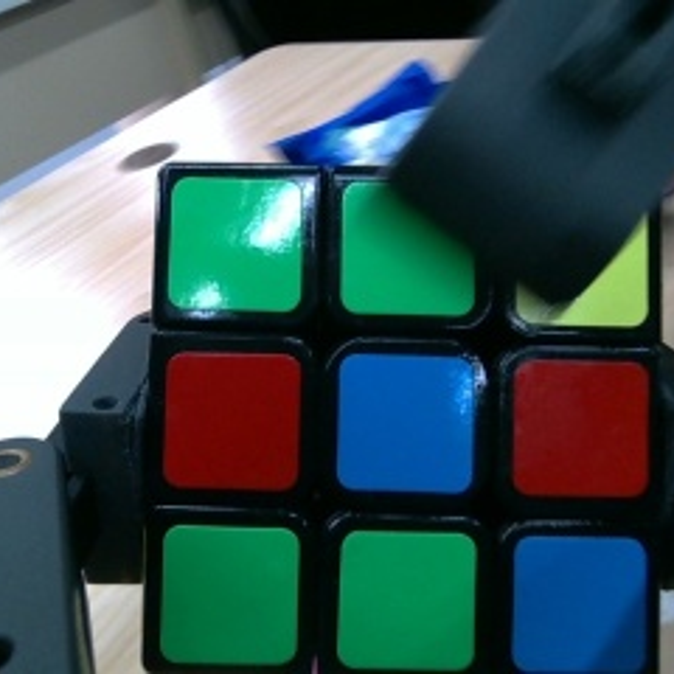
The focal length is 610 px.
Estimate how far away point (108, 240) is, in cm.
38.8
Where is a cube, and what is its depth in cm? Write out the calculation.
Location: (402, 422)
Opposite edges: (338, 424), (473, 424)
Span in the image = 473 − 338 = 135 px
Real span ≈ 1.5 cm
Distance from the camera = focal length × real span / span in the image = 610 × 1.5 / 135 = 6.8 cm
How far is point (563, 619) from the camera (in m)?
0.07
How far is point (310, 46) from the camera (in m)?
0.62
